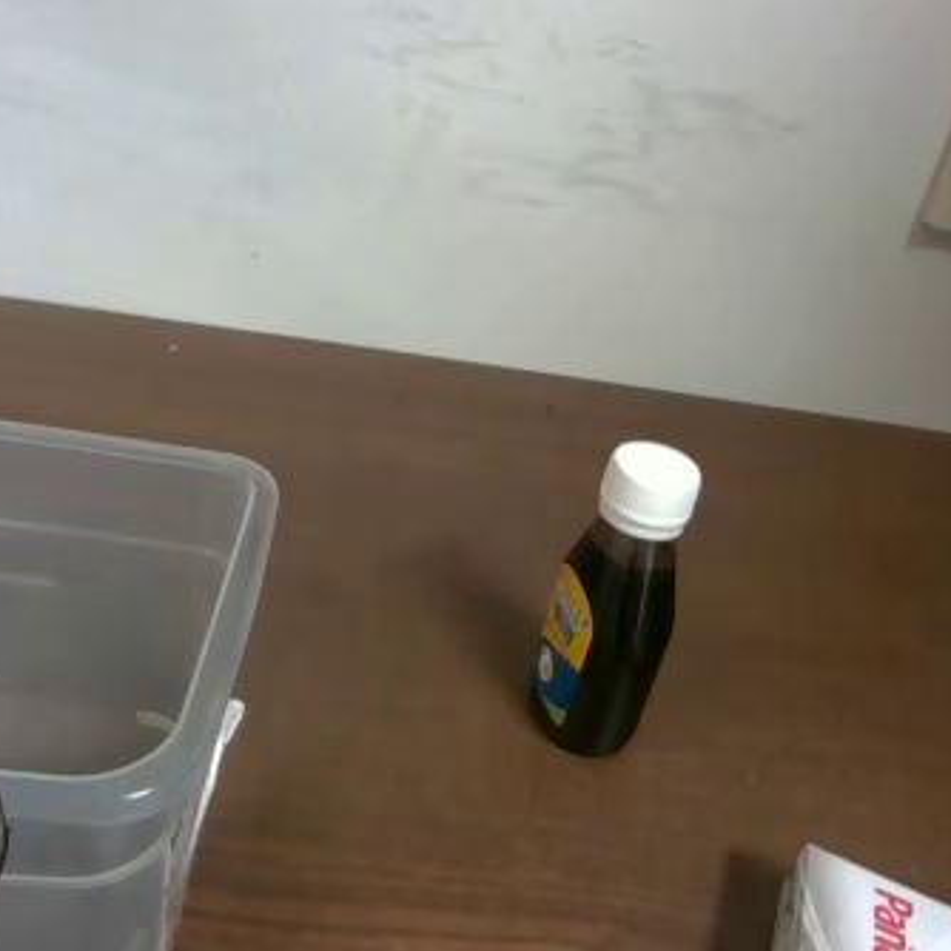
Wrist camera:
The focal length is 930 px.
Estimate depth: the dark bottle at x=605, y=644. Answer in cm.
Around 31.3 cm.

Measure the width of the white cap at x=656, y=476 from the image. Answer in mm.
About 29 mm across.

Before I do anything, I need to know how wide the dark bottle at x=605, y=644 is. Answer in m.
Best guess: 0.040 m.

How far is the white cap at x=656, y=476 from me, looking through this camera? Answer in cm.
The camera is 29.4 cm from the white cap at x=656, y=476.

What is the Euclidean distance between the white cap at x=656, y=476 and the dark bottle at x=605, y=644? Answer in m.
roughly 0.062 m

